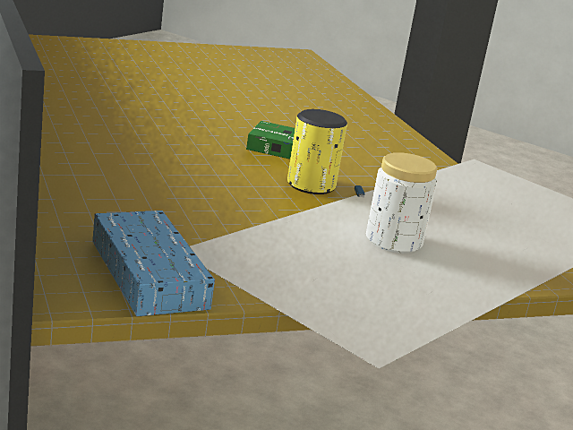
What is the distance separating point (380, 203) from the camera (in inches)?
51.33

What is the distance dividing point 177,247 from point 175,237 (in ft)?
0.086

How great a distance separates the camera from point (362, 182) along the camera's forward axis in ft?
5.071

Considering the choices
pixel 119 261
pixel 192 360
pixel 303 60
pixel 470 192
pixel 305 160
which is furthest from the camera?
pixel 192 360

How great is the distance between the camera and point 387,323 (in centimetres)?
113.9

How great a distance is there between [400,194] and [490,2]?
1.609 meters

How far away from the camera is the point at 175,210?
1343 millimetres

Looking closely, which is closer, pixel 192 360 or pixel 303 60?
pixel 303 60

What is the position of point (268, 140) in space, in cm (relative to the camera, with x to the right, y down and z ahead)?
(-2.9, -11.9, 159.0)

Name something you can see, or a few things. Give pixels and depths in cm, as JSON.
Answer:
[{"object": "jar", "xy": [402, 202], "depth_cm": 128.7}]

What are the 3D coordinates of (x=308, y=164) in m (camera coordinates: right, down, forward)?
(0.032, -0.074, 1.450)

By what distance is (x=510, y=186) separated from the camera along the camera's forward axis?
63.96 inches

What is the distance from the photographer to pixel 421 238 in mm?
1323

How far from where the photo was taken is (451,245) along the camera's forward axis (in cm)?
136.9

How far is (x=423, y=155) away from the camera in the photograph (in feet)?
5.603

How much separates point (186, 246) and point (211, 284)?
81 millimetres

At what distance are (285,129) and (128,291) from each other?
613 mm

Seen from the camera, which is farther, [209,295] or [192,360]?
[192,360]
